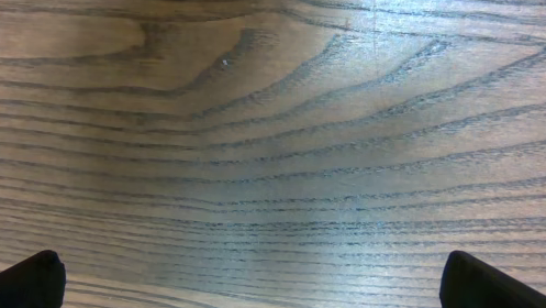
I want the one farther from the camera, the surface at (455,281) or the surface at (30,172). The surface at (30,172)
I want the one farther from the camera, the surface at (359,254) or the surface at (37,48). The surface at (359,254)
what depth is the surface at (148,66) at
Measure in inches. Approx. 5.0 inches
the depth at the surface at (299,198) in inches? Approx. 5.7 inches
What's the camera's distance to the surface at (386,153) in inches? Approx. 5.3 inches
